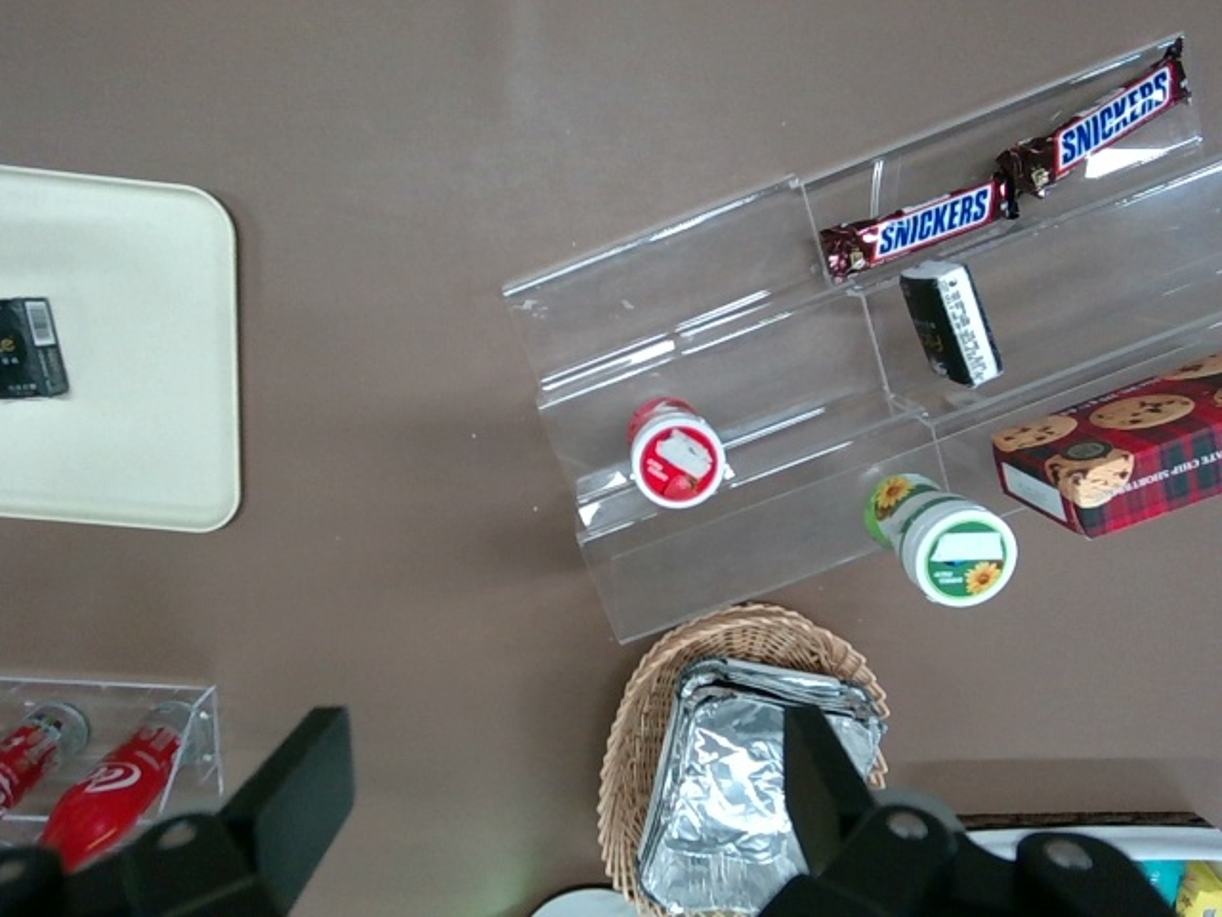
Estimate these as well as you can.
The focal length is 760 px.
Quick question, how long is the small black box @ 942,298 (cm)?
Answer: It's about 7.8 centimetres long.
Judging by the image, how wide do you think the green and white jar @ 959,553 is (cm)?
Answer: My estimate is 4.9 centimetres.
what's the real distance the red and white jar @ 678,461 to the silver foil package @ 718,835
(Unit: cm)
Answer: I'd say 32.1 centimetres.
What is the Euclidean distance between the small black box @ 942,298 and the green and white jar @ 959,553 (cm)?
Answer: Just about 15.4 centimetres.
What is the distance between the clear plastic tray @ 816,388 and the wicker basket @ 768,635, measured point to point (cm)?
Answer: Just about 20.0 centimetres.
